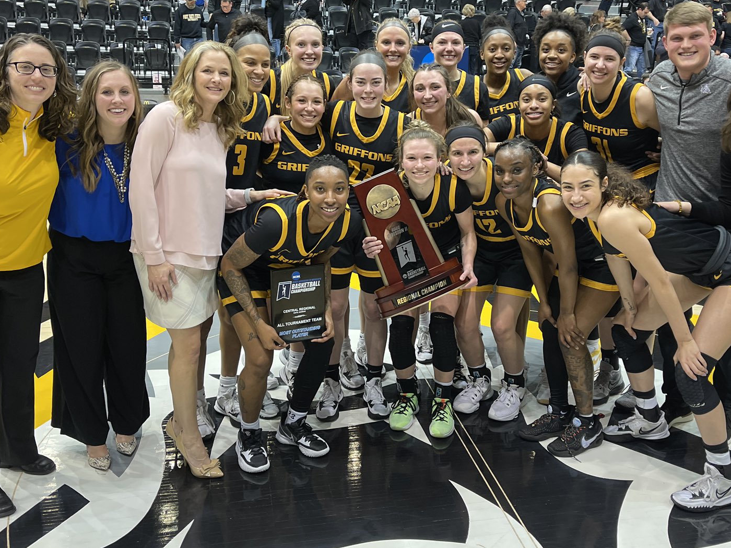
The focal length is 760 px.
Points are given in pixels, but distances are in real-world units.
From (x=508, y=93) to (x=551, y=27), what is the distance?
0.40 meters

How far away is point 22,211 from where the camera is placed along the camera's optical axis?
275 cm

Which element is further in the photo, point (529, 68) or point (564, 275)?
point (529, 68)

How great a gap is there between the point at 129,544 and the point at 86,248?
107 cm

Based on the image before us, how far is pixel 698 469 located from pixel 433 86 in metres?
2.02

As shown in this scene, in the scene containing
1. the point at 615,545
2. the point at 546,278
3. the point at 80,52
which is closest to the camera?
the point at 615,545

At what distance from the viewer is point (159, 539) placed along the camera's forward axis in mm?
2764

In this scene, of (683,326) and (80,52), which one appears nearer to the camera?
(683,326)

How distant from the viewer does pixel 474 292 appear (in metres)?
3.50

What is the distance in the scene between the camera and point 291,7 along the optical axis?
34.6 feet

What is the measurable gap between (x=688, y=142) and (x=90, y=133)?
91.2 inches

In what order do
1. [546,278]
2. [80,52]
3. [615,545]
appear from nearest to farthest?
[615,545] < [546,278] < [80,52]

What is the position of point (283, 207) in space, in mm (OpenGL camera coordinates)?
(-320, 261, -2987)

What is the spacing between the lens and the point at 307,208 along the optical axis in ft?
9.77

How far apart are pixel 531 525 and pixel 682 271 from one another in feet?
3.62

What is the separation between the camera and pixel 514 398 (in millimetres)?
3561

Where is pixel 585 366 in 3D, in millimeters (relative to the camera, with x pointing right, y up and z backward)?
(954, -398, -3284)

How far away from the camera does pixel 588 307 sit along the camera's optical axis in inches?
128

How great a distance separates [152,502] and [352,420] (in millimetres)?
981

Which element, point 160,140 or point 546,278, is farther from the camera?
point 546,278

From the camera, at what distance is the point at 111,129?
9.27 ft

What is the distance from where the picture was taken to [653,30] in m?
10.8

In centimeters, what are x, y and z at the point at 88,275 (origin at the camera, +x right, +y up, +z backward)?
(-105, 0, -294)
